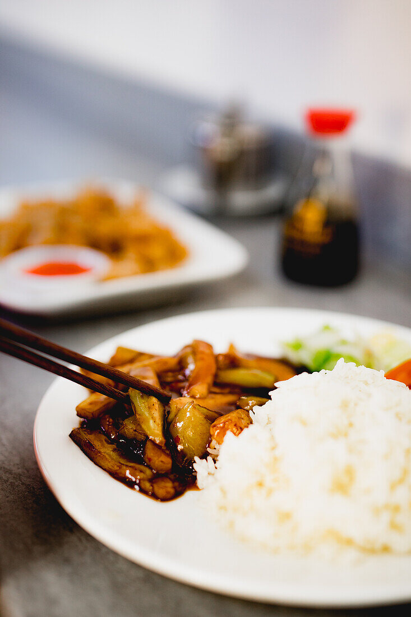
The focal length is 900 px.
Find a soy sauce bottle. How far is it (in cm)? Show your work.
Position in the image: (322, 207)
Edges: (318, 285), (328, 110)
Apparent span = √((328 − 318)² + (285 − 110)²) = 175 px
Actual span ≈ 13.4 cm
Depth = focal length × actual span ÷ apparent span = 900 × 13.4 ÷ 175 = 68.9 cm
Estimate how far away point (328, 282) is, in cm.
70.9
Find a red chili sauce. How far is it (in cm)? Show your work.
Position in the image: (58, 269)
Edges: (25, 270), (91, 268)
Apparent span = √((91 − 25)² + (270 − 268)²) = 66 px
Actual span ≈ 5.0 cm
Depth = focal length × actual span ÷ apparent span = 900 × 5.0 ÷ 66 = 68.2 cm
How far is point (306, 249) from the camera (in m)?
0.695
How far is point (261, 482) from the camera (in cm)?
46.4
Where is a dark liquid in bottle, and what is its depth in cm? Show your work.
Position in the image: (321, 253)
Edges: (282, 257), (358, 249)
Apparent span = √((358 − 282)² + (257 − 249)²) = 76 px
Actual span ≈ 5.9 cm
Depth = focal length × actual span ÷ apparent span = 900 × 5.9 ÷ 76 = 69.9 cm
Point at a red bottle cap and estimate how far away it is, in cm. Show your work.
Position in the image: (328, 120)
Edges: (306, 121), (354, 118)
Apparent span = √((354 − 306)² + (121 − 118)²) = 48 px
Actual span ≈ 3.5 cm
Depth = focal length × actual span ÷ apparent span = 900 × 3.5 ÷ 48 = 65.6 cm
